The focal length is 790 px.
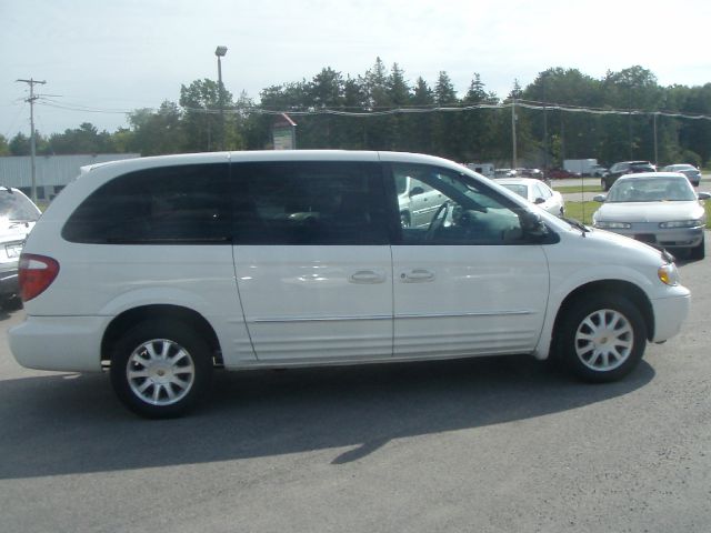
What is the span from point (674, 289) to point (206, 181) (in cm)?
400

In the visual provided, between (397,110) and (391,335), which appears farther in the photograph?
(397,110)

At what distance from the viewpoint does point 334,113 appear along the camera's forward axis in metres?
42.0

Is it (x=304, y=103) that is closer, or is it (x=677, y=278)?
(x=677, y=278)

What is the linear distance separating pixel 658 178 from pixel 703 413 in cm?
1076

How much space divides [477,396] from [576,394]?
79cm

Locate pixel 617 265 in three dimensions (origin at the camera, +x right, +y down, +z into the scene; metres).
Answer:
(2.14, 0.00, 6.46)

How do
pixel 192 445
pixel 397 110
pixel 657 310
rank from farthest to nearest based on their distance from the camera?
1. pixel 397 110
2. pixel 657 310
3. pixel 192 445

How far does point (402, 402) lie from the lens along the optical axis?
631cm

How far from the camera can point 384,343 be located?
6156 mm

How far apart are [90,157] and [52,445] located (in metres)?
62.7

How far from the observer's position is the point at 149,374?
5988mm

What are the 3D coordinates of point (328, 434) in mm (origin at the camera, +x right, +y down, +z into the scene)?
(-193, 1194, 5605)

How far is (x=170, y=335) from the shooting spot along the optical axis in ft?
19.5

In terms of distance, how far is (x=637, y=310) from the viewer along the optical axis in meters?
6.55

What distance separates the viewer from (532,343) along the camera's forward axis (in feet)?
21.0

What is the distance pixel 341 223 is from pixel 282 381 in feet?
5.81

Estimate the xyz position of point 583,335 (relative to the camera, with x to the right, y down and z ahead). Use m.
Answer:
(1.88, 0.57, 6.50)

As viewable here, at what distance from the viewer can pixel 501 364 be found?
7383mm

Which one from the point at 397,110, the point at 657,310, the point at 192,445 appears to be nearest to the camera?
the point at 192,445

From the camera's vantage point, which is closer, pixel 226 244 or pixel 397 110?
pixel 226 244

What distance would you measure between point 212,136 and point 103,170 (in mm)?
33953

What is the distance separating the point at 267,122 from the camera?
4206 cm
